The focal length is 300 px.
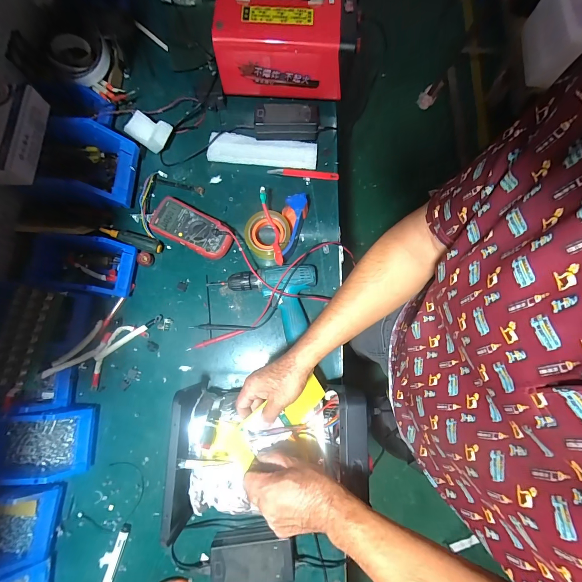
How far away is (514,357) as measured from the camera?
0.650 ft

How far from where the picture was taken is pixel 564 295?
0.170m

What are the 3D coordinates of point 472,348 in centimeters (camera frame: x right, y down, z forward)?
(14.6, 4.6, 23.7)

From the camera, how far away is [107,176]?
65.8 cm

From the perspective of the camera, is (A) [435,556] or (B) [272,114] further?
(B) [272,114]

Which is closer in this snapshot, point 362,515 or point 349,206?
point 362,515

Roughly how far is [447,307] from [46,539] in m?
0.774

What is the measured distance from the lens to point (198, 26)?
83.3 cm

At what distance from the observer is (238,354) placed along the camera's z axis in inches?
25.16

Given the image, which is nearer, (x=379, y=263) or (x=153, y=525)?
(x=379, y=263)

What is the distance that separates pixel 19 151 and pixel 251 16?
51.1 centimetres

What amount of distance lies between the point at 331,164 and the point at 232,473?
68.3 cm

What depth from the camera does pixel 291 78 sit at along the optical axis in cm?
66.6

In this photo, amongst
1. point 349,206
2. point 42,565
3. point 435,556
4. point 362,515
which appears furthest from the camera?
point 349,206

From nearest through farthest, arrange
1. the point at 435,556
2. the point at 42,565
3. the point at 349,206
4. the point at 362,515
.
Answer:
the point at 435,556 < the point at 362,515 < the point at 42,565 < the point at 349,206

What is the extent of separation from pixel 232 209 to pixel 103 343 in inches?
15.73

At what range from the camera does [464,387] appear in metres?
0.273

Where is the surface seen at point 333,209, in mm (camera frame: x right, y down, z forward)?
(99, -191, 690)

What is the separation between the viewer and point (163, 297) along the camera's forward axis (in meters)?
0.652

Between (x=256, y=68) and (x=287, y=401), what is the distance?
68.4 centimetres

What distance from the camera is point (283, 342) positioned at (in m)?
0.641

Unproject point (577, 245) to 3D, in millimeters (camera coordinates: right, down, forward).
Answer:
(162, -26, 168)

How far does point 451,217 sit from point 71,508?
808 millimetres
